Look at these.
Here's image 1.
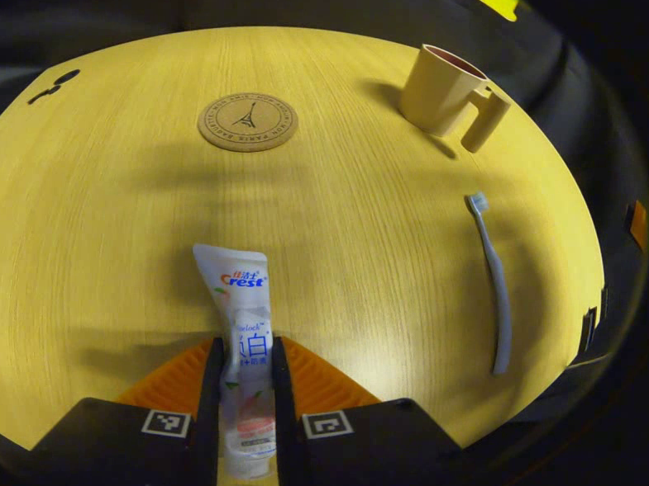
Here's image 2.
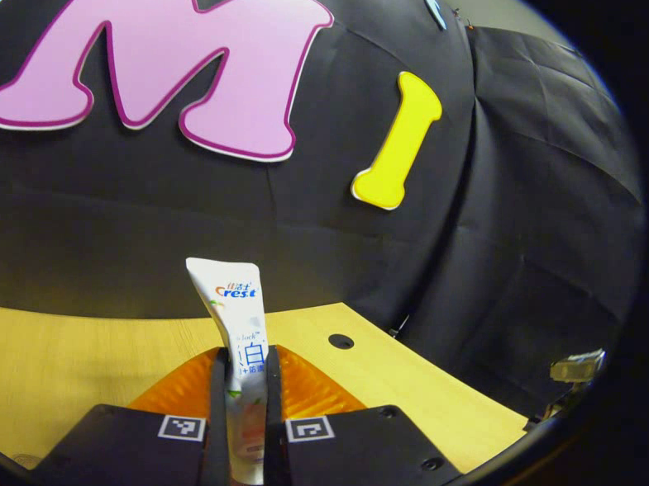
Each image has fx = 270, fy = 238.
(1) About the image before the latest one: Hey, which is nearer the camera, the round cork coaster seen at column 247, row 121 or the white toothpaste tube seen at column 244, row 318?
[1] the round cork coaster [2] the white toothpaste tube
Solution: 2
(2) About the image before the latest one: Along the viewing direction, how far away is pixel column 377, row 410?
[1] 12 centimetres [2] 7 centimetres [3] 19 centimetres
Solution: 2
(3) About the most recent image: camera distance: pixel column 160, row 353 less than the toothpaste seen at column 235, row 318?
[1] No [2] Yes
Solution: 1
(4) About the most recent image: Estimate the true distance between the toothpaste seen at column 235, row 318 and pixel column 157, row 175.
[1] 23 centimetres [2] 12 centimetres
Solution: 1
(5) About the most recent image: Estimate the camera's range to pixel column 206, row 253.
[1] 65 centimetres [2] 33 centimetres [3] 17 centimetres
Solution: 2
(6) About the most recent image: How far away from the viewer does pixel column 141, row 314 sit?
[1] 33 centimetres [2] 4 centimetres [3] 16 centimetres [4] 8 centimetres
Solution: 1
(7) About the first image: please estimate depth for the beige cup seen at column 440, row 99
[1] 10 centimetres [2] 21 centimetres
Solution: 2
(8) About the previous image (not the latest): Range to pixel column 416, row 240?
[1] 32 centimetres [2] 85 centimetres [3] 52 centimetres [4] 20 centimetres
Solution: 4
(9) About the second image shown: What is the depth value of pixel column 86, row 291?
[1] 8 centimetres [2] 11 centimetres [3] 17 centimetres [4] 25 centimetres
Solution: 4
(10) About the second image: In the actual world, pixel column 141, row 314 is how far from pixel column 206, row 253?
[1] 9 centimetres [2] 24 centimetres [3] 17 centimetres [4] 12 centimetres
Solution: 3
